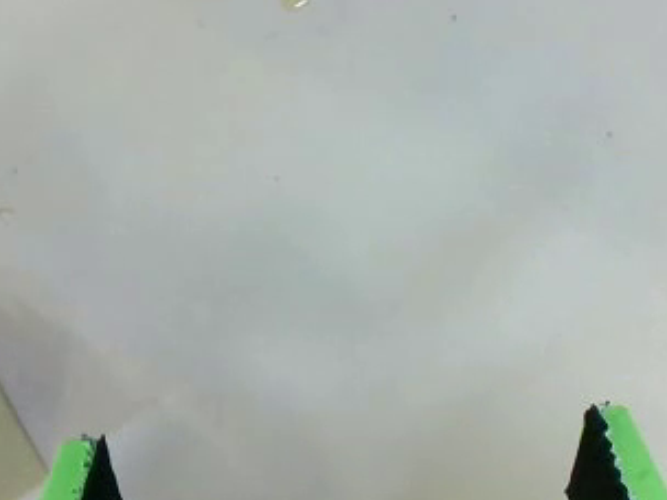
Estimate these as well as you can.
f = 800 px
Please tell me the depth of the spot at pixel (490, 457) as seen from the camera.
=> Around 23.0 centimeters
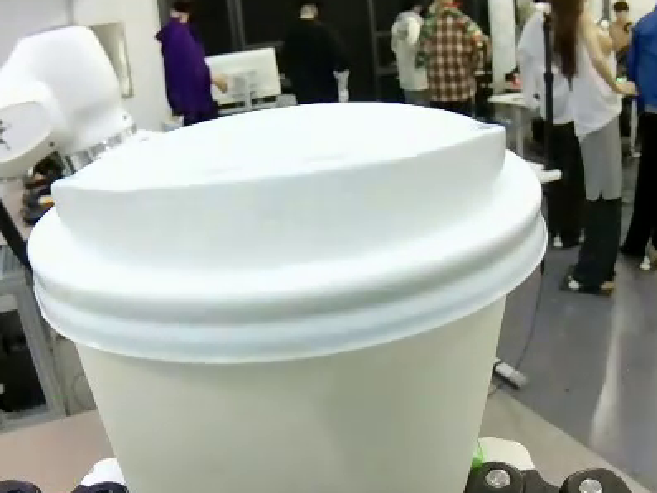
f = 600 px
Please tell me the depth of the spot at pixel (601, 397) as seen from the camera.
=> Around 213.9 centimeters
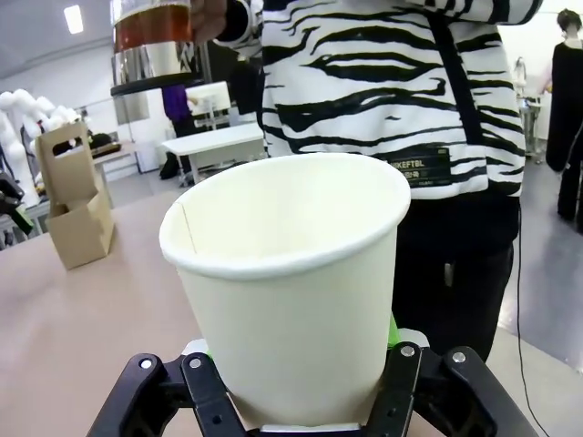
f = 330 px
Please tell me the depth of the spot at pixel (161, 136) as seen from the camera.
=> Around 576.0 centimeters
